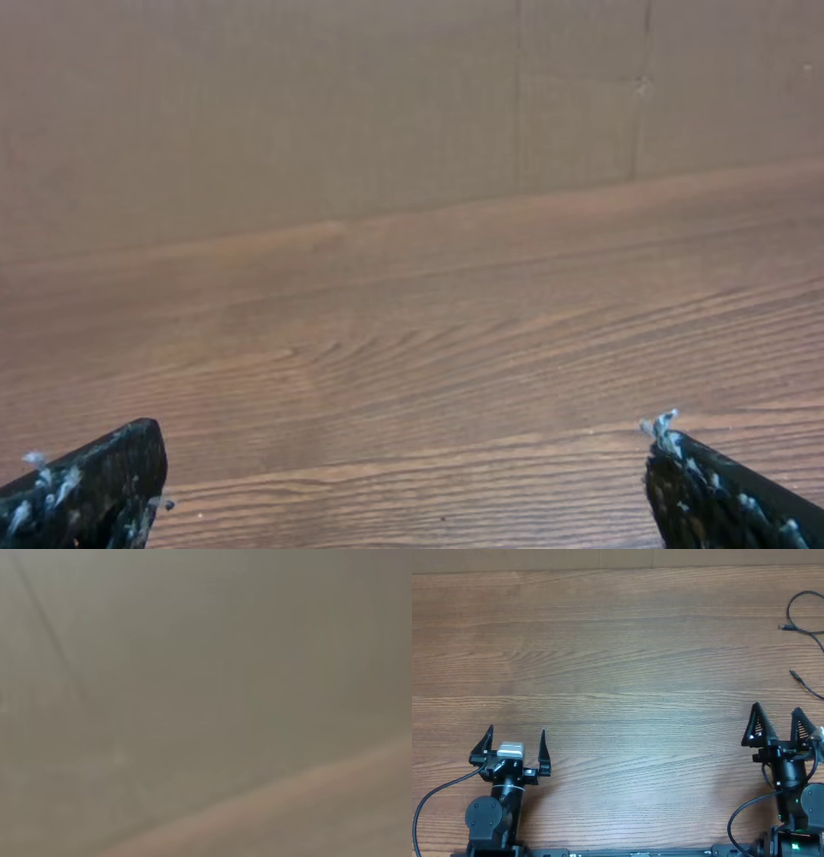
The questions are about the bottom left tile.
In this image, the depth of the point at [44, 841] is roughly 66.7 centimetres.
The point at [262, 558] is at a depth of 55.7 centimetres.
The point at [259, 722] is at a depth of 60.7 centimetres.
The distance from the camera to the point at [197, 603] is 57.4 centimetres.
The camera is separated from the point at [50, 659] by 59.9 centimetres.
